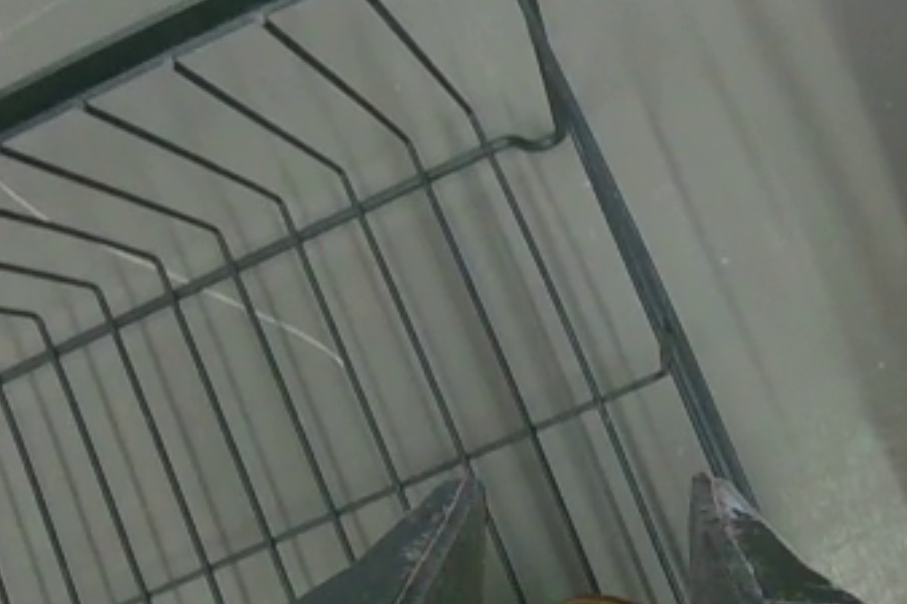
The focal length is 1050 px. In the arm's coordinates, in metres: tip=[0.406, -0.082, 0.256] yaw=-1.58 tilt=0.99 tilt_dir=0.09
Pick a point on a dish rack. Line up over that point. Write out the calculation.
Dish rack: at (146, 328)
Going straight down, the gripper lands at: (690, 496)
Offset right in the picture ≈ -0.210 m
Offset up in the picture ≈ 0.065 m
Picture right, in the arm's axes = (cos(yaw), sin(yaw)) = (cos(-1.58), sin(-1.58)) = (-0.009, -1.000)
Picture up, in the arm's axes = (-sin(yaw), cos(yaw)) = (1.000, -0.009)
Move = offset right × picture right + offset up × picture up = -0.210 × (-0.009, -1.000) + 0.065 × (1.000, -0.009) = (0.067, 0.209) m
Target = tip + move = (0.406, -0.082) + (0.067, 0.209) = (0.473, 0.127) m
Distance to move = √(0.067² + 0.209²) = 0.219 m
Lined up before the move (within 0.02 m)? 0.219 ≥ 0.02, so no
